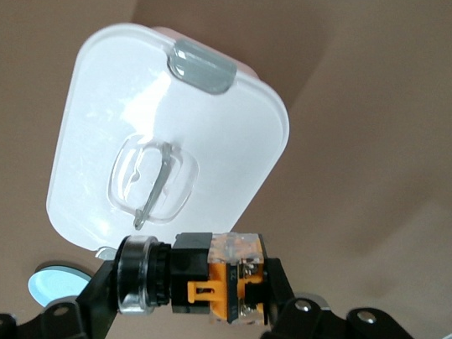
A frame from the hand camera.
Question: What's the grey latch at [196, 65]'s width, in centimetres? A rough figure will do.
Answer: 4 cm

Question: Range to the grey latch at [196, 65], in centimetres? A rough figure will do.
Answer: 31 cm

